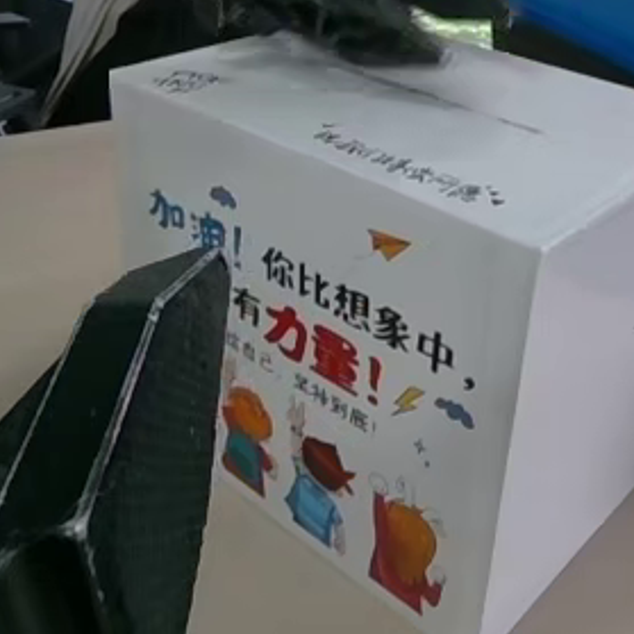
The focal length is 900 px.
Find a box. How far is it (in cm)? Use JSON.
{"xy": [441, 403], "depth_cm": 24.5}
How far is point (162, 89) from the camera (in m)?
0.287
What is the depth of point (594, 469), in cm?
29.2
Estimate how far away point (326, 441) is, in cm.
28.4
